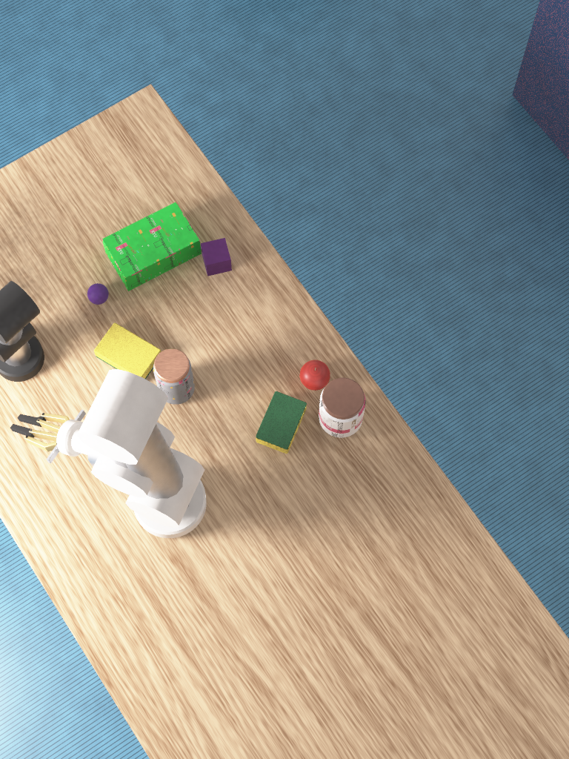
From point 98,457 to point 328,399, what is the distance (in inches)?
18.21

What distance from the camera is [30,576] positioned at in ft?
10.677

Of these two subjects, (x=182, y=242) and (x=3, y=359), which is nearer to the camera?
(x=3, y=359)

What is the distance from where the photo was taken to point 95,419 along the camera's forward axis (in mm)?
2036

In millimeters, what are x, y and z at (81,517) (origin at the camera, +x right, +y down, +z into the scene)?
(-385, 263, 2486)

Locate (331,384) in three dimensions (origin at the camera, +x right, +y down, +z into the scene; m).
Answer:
(0.089, 0.009, 2.460)

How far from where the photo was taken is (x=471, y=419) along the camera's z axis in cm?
340.4

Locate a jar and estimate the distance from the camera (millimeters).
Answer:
[174, 375], 2452 millimeters

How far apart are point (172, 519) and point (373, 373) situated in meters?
1.218

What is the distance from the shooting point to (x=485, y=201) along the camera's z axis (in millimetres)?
3635

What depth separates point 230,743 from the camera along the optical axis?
2337 millimetres

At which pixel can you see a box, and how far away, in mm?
(152, 246), 2622 mm

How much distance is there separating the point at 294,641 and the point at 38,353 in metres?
0.751

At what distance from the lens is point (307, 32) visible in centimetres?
383.5

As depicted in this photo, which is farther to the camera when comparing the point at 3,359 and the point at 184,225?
the point at 184,225

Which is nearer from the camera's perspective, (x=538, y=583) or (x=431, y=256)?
(x=538, y=583)

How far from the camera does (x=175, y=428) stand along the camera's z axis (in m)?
2.551

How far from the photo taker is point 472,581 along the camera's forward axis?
8.016 ft

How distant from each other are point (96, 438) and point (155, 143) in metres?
0.952
